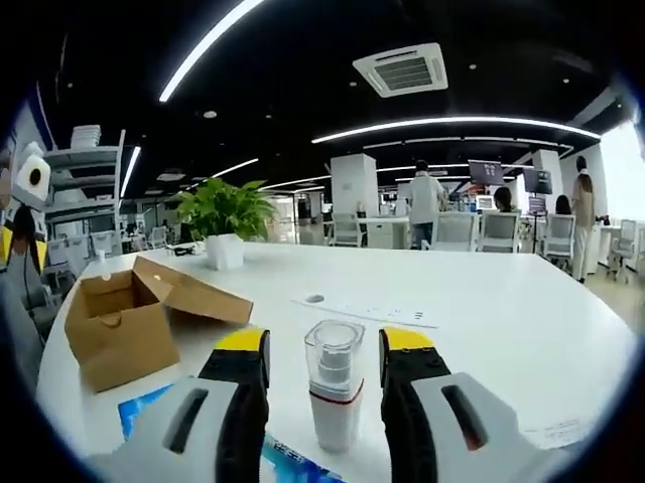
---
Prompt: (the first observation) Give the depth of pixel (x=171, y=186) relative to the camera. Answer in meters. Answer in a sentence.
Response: That's 5.18 m.

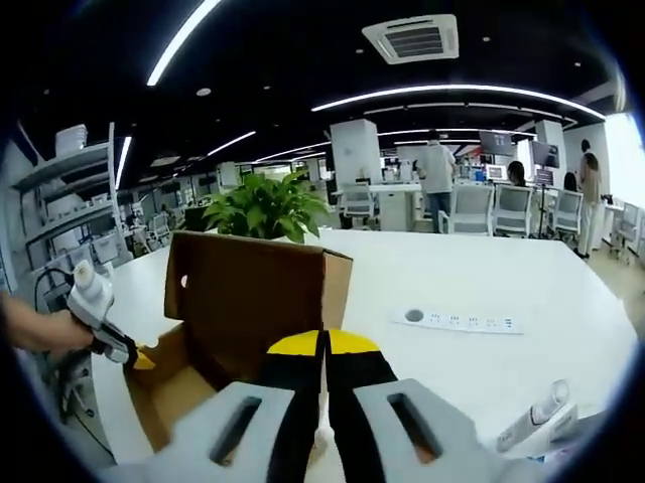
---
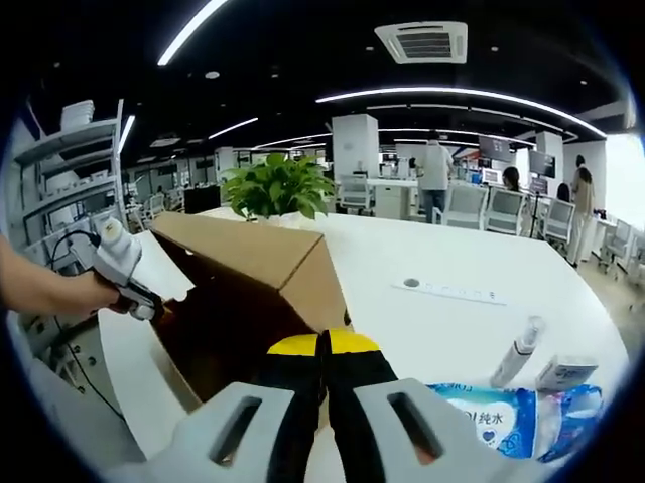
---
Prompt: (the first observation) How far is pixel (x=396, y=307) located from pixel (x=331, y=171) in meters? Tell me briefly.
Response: Around 5.67 m.

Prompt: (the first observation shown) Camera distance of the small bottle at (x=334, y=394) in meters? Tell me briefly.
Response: 0.09 m or so.

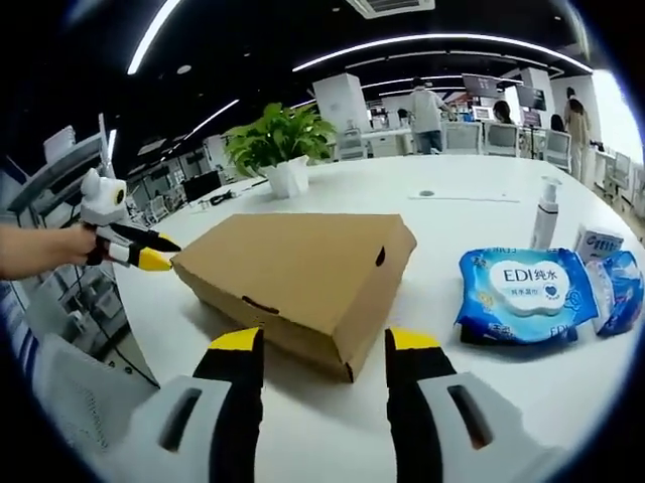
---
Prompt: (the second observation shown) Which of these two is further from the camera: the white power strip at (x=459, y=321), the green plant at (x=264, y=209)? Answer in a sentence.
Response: The green plant sits farther back.

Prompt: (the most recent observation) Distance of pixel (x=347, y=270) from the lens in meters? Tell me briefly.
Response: Somewhere near 0.15 m.

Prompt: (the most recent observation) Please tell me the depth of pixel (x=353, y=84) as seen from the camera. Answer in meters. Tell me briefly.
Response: Looks like 4.51 m.

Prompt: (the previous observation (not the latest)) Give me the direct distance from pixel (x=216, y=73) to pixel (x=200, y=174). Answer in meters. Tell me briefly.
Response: Roughly 4.26 m in a straight line.

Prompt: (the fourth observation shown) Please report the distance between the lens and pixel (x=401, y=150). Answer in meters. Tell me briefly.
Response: Estimated at 3.04 m.

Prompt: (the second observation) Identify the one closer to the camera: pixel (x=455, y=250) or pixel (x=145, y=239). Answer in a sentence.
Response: It's pixel (x=455, y=250).

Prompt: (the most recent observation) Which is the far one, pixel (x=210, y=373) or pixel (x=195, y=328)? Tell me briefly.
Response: Pixel (x=195, y=328).

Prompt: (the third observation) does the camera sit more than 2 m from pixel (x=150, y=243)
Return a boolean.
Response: False

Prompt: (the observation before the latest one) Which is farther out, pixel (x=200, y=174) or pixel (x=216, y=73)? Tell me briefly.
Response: Pixel (x=200, y=174), I'd say.

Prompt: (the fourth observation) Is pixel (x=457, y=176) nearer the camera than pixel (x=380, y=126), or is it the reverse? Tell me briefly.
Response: pixel (x=457, y=176)

